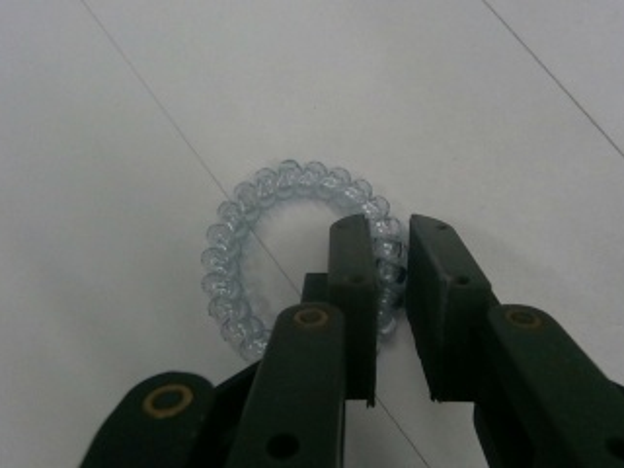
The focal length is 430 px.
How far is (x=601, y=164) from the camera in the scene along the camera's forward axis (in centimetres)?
11.0

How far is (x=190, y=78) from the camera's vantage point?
125mm

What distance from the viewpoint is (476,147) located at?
0.375 feet

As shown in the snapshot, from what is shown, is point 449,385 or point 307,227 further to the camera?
point 307,227

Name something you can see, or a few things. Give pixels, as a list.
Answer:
- clear beaded coil ring [229, 254]

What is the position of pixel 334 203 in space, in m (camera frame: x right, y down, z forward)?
(0.006, -0.008, 0.111)

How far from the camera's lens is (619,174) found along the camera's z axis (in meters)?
0.110

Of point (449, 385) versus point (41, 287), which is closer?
point (449, 385)

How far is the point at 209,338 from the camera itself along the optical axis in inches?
4.55

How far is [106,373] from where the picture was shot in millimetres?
117

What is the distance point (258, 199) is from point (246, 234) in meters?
0.010

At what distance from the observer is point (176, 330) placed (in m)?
0.117

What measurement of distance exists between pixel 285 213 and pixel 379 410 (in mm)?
58

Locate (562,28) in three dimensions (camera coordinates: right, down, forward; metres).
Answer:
(0.072, -0.059, 0.115)

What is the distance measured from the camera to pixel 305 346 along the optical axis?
0.064 meters

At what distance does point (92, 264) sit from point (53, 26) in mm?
72

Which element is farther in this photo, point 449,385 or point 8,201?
point 8,201

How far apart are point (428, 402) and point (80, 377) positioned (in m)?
0.092
